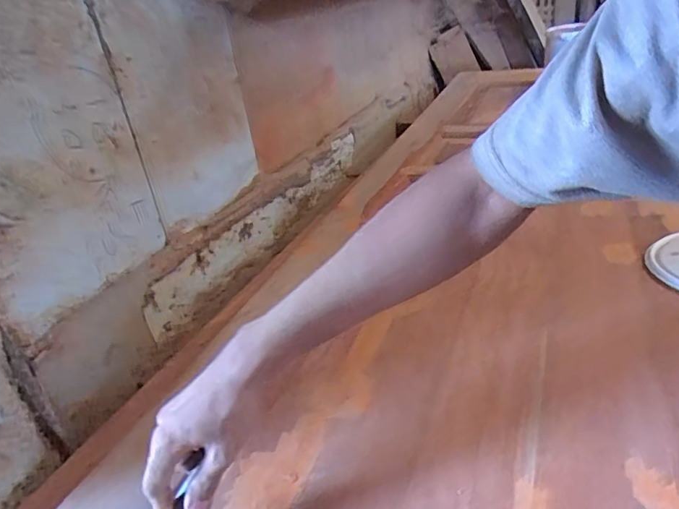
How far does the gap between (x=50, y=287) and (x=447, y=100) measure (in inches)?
53.20

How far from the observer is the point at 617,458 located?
0.440 meters

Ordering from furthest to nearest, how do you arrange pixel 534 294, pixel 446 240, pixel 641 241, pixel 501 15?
pixel 501 15 → pixel 641 241 → pixel 534 294 → pixel 446 240

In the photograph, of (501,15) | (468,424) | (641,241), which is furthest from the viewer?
(501,15)

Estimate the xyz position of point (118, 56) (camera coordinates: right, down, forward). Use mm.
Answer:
(-341, -307, 791)

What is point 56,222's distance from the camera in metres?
0.709

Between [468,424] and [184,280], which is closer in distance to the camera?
[468,424]

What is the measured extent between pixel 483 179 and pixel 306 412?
32.2 centimetres

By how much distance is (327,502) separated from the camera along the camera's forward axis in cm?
44.6

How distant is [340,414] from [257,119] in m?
0.886

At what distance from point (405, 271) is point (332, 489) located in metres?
0.220

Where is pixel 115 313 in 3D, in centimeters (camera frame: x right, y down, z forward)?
(-34.3, 9.0, 78.4)

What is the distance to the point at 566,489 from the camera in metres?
0.421

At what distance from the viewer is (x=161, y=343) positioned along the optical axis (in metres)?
0.879

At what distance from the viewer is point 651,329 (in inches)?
22.76

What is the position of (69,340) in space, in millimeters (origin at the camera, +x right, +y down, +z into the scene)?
(-371, 118, 707)

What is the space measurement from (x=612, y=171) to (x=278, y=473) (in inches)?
15.50

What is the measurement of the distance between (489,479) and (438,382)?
5.16 inches

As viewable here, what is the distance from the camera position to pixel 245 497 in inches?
18.43

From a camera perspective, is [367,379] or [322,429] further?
[367,379]

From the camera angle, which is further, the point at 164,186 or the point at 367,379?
the point at 164,186

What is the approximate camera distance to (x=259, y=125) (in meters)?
1.262

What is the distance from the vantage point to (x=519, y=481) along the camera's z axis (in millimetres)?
434
